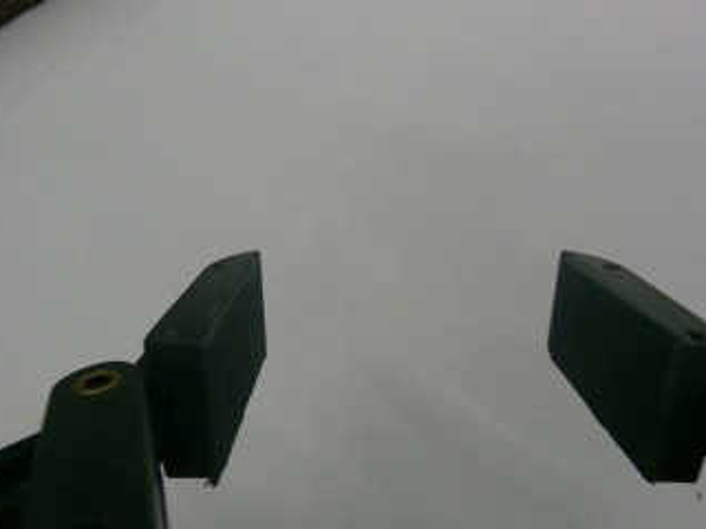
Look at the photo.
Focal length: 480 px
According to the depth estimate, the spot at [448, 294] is 18.1 centimetres from the camera.
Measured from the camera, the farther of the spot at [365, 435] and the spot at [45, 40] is the spot at [45, 40].
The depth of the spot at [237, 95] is 24.8 centimetres.
